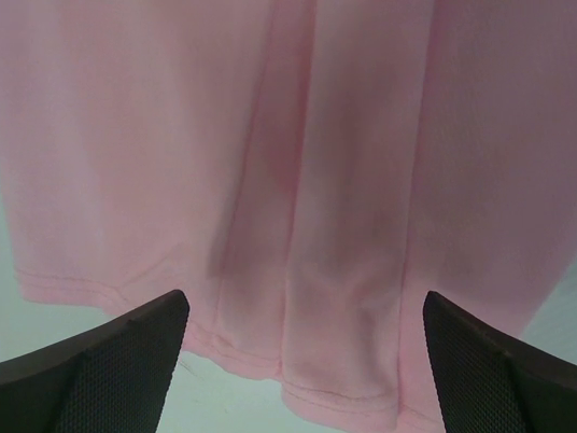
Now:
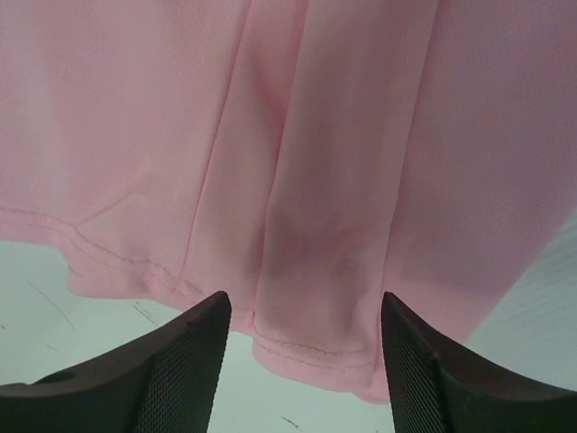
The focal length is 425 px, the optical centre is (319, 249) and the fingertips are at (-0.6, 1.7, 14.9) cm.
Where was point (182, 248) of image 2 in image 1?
[212, 305]
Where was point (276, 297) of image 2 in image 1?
[300, 347]
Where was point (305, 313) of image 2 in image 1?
[328, 360]
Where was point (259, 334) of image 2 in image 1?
[287, 381]
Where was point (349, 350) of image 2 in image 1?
[371, 395]
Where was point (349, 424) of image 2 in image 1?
out of view
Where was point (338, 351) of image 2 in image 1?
[361, 397]
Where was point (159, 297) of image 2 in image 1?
[195, 350]
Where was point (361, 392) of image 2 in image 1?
out of view
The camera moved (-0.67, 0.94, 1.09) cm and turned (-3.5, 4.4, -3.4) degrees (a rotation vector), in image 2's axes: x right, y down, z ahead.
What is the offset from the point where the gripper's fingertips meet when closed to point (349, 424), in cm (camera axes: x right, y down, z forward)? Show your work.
In image 1: out of view, so can't triangulate
Depth ≈ 24.5 cm
Right of the camera = (x − centre x) × depth ÷ focal length = (349 − 319) × 24.5 ÷ 425 = 1.7 cm
Down from the camera = (y − centre y) × depth ÷ focal length = (424 − 249) × 24.5 ÷ 425 = 10.1 cm
From the fingertips = (right, down, depth) − fingertips = (1.7, 10.1, 24.5) − (-0.6, 1.7, 14.9) = (2.3, 8.4, 9.6) cm
Between the fingers? no
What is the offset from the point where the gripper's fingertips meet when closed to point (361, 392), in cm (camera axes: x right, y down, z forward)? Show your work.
In image 1: out of view, so can't triangulate
Depth ≈ 20.2 cm
Right of the camera = (x − centre x) × depth ÷ focal length = (361 − 319) × 20.2 ÷ 425 = 2.0 cm
Down from the camera = (y − centre y) × depth ÷ focal length = (392 − 249) × 20.2 ÷ 425 = 6.8 cm
From the fingertips = (right, down, depth) − fingertips = (2.0, 6.8, 20.2) − (-0.6, 1.7, 14.9) = (2.6, 5.1, 5.3) cm
Between the fingers? no
